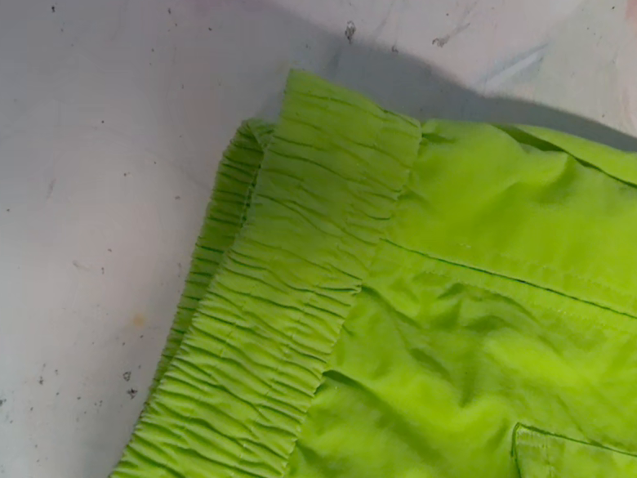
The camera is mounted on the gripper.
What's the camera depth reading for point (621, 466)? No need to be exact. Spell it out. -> nine inches
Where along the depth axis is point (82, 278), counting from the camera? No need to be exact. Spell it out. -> nine inches
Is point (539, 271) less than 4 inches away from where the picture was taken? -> no
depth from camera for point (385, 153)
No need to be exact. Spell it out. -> nine inches
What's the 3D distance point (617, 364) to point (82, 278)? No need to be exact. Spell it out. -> nine inches
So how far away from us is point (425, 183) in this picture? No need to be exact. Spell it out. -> nine inches
